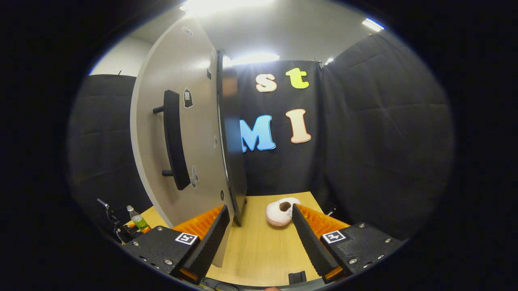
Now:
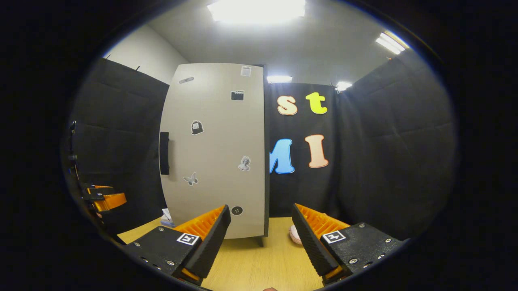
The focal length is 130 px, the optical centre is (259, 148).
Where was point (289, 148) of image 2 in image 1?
[269, 124]
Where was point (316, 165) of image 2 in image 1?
[298, 140]
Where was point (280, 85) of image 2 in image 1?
[259, 64]
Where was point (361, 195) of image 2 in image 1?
[346, 173]
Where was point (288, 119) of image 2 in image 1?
[267, 95]
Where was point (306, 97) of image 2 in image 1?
[286, 73]
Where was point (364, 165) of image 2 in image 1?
[348, 140]
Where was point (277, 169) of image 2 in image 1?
[259, 146]
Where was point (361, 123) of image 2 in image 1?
[345, 96]
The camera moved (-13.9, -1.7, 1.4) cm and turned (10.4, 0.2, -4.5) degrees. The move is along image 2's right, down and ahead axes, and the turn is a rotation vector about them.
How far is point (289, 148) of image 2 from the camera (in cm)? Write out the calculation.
Match in image 1: (269, 124)
Lens distortion: small
With the camera's turn undone = (269, 124) rotated by (-10.4, -0.2, 4.5) degrees = (269, 149)
Shift in x = 269 - 289 = -20 px
Pixels from centre = 269 - 259 = 10 px
Depth = (focal length * move right - pixels from centre * move ahead) / shift = (130 * (-13.9) - 10 * 1.4) / (-20) = (-1807 - 14) / (-20) = -1821 / (-20) = 91.0 cm
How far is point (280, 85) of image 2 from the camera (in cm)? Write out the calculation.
Match in image 1: (259, 64)
Lens distortion: too large to triangulate
Estimated depth: about 106.3 cm
